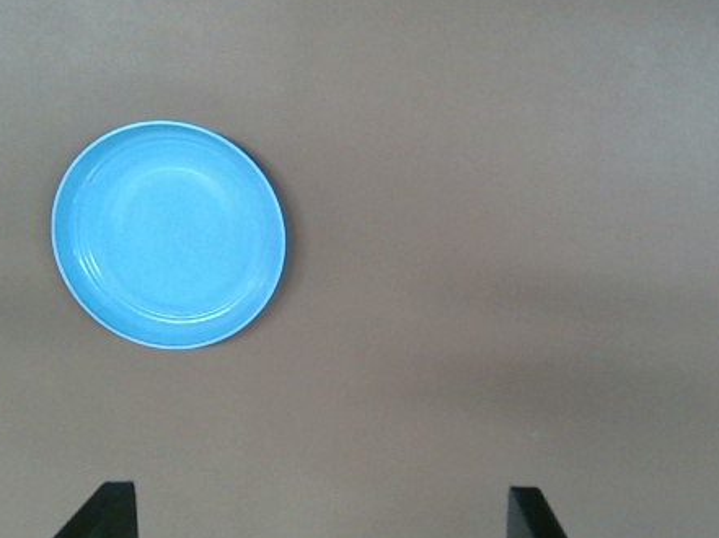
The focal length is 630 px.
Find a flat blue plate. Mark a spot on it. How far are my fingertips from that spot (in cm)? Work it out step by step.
Where the fingertips would meet: pixel (327, 497), depth ≈ 16.4 cm
Flat blue plate: pixel (170, 235), depth ≈ 55.3 cm
Forward = object depth − fingertip depth = 55.3 − 16.4 = 38.9 cm
Right of the fingertips ≈ -16.4 cm
Down from the fingertips ≈ -8.8 cm
Total distance = √(forward² + right² + down²) = √(38.9² + (-16.4)² + (-8.8)²) = 43.1 cm
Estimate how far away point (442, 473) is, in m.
0.620
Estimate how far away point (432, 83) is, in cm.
53.9
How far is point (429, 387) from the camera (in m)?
0.600
